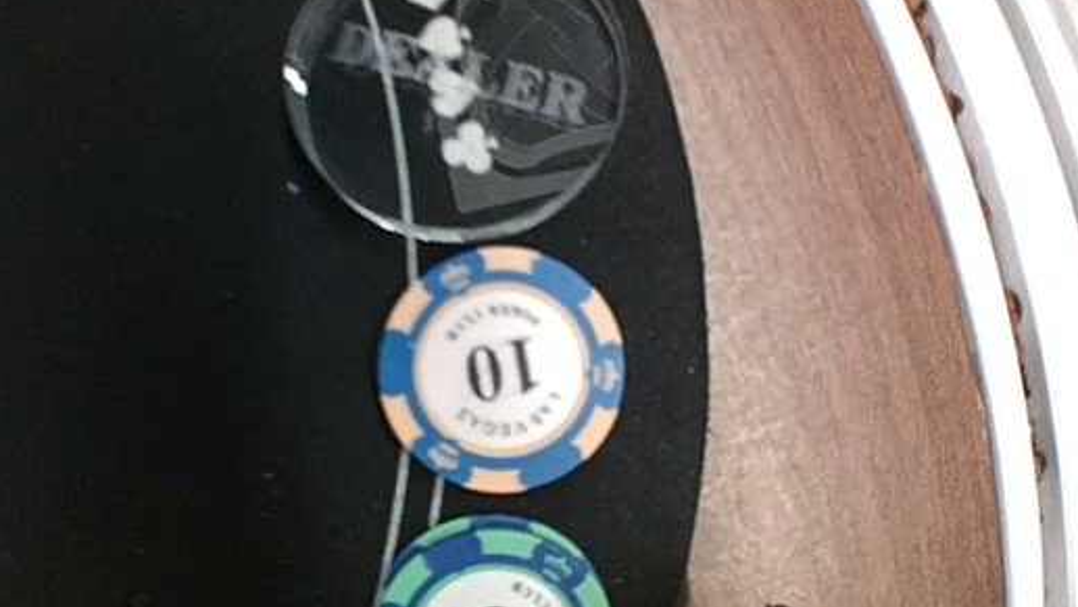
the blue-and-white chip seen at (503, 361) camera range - 11.2 cm
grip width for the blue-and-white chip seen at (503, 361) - 4.0 cm
